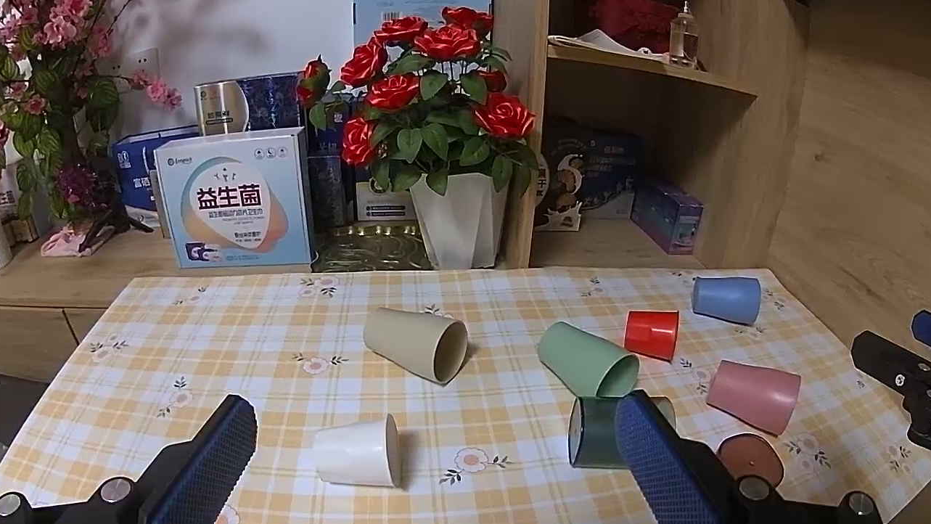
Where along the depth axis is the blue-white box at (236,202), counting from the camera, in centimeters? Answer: 71.5 cm, roughly.
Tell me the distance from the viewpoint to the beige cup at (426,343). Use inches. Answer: Looks like 17.9 in.
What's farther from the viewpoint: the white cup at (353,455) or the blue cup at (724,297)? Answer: The blue cup.
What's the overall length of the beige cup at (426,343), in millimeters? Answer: It's 121 mm long.
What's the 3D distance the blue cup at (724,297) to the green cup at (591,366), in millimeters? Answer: They're about 314 mm apart.
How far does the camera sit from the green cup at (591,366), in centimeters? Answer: The camera is 42.6 cm from the green cup at (591,366).
